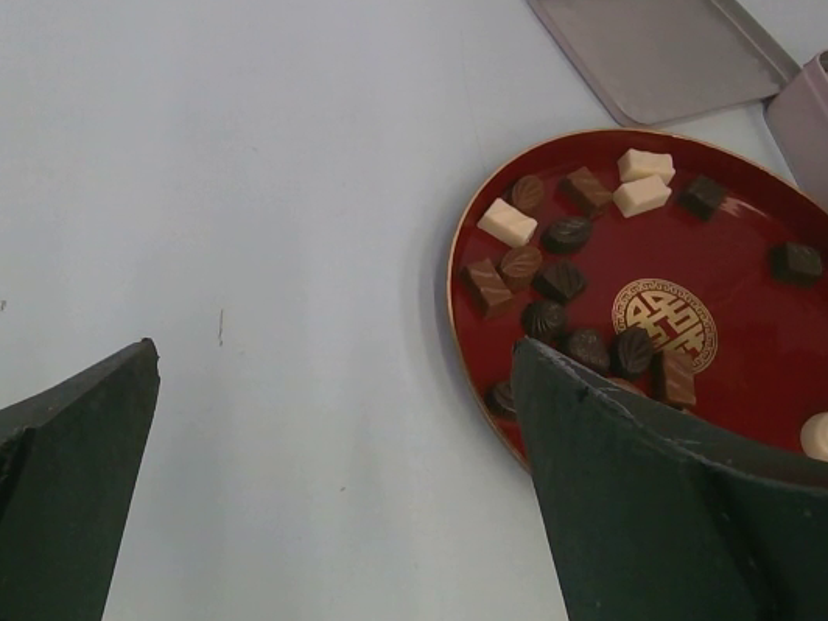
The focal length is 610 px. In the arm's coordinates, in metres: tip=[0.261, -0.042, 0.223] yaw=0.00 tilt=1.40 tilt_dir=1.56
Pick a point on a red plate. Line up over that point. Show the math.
Red plate: pixel (693, 277)
Where the gripper would land: (318, 509)
Gap right in the image ≈ 0.258 m
Gap up in the image ≈ 0.151 m
Image right, in the arm's axes = (cos(yaw), sin(yaw)) = (cos(0.00), sin(0.00)) = (1.000, 0.000)
Image up, in the arm's axes = (-sin(yaw), cos(yaw)) = (0.000, 1.000)
Move = gap right × image right + gap up × image up = 0.258 × (1.000, 0.000) + 0.151 × (0.000, 1.000) = (0.258, 0.151) m
New position = tip + move = (0.261, -0.042) + (0.258, 0.151) = (0.519, 0.109) m
Length of the move = √(0.258² + 0.151²) = 0.299 m
Lined up already (within 0.02 m)? 0.299 ≥ 0.02, so no
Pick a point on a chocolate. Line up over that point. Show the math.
Chocolate: pixel (519, 266)
Where the gripper would land: (318, 509)
Gap right in the image ≈ 0.130 m
Gap up in the image ≈ 0.148 m
Image right, in the arm's axes = (cos(yaw), sin(yaw)) = (cos(0.00), sin(0.00)) = (1.000, 0.000)
Image up, in the arm's axes = (-sin(yaw), cos(yaw)) = (0.000, 1.000)
Move = gap right × image right + gap up × image up = 0.130 × (1.000, 0.000) + 0.148 × (0.000, 1.000) = (0.130, 0.148) m
New position = tip + move = (0.261, -0.042) + (0.130, 0.148) = (0.391, 0.106) m
Length of the move = √(0.130² + 0.148²) = 0.197 m
Lined up already (within 0.02 m)? 0.197 ≥ 0.02, so no
